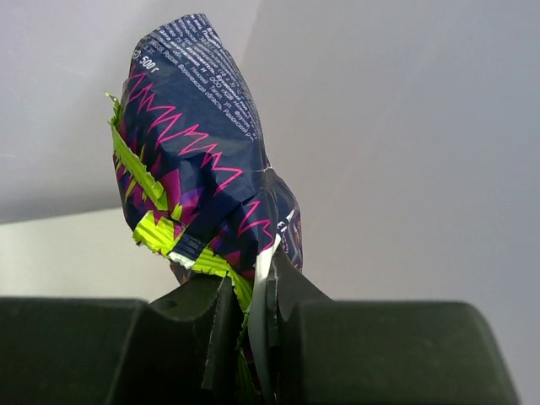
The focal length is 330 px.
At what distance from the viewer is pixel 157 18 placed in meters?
0.614

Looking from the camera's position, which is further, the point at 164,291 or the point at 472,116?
the point at 164,291

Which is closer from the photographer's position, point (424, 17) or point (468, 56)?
point (468, 56)

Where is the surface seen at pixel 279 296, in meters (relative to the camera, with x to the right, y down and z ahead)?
(0.002, 0.022, 0.082)

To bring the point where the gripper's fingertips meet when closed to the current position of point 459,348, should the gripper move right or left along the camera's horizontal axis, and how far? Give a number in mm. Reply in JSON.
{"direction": "right", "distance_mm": 24}

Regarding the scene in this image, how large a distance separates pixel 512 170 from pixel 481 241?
109 millimetres

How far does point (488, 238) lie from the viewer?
0.474m

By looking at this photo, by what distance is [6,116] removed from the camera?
1.910 feet

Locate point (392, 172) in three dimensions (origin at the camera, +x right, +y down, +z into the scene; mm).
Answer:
(210, -60, 566)

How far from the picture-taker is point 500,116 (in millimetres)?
443

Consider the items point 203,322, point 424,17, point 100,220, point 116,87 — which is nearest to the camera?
point 203,322

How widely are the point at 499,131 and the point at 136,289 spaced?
69.6 cm

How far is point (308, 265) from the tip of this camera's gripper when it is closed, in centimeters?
61.5

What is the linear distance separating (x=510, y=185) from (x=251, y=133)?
474 millimetres

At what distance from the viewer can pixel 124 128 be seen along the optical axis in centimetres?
11.1

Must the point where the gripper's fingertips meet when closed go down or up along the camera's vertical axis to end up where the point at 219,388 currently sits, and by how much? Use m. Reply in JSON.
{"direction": "down", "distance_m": 0.026}

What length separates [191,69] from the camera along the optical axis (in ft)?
0.372

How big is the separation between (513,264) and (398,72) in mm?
336

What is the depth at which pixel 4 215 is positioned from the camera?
28.02 inches

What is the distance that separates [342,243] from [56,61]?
0.619 m

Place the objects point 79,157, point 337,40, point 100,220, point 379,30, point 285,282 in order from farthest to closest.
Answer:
point 100,220 → point 79,157 → point 337,40 → point 379,30 → point 285,282

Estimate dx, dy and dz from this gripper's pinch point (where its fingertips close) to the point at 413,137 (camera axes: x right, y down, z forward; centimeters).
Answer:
(23.9, -13.0, 38.2)

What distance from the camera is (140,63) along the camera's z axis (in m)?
0.114

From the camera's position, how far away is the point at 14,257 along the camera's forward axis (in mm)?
636

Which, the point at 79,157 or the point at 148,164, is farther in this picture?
the point at 79,157

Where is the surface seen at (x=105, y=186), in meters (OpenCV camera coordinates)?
(-0.409, -0.051, 0.817)

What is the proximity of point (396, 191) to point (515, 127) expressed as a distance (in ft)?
0.615
